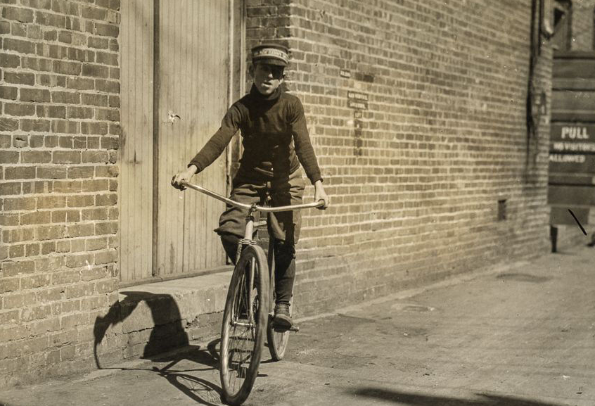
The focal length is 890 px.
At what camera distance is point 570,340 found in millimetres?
7349

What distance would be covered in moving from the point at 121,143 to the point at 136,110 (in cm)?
31

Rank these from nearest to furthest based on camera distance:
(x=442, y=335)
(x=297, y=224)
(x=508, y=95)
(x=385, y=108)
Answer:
1. (x=297, y=224)
2. (x=442, y=335)
3. (x=385, y=108)
4. (x=508, y=95)

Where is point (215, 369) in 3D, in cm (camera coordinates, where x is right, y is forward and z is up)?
(-55, 601, -112)

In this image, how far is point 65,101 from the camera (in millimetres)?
5700

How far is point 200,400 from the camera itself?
5243 mm

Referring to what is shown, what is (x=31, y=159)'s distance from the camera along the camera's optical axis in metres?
5.48

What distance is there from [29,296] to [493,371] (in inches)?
123

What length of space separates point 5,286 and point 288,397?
71.9 inches

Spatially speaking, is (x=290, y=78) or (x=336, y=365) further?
(x=290, y=78)

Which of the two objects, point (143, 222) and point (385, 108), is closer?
point (143, 222)

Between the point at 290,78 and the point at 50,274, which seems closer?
the point at 50,274

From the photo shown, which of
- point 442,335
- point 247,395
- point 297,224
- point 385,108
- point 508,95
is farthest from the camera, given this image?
point 508,95

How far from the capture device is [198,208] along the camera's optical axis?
7.57 metres

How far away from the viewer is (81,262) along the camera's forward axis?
19.2 feet

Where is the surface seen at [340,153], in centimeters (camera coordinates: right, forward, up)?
(41, 863, 48)

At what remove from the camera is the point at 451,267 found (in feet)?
37.0

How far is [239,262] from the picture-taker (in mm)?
5346

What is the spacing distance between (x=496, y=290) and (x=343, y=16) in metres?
3.73

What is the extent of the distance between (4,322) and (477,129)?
8.08 m

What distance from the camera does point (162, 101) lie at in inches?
280

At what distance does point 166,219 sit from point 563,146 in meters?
10.0

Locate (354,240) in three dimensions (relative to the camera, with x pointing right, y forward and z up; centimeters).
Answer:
(58, 897, -38)
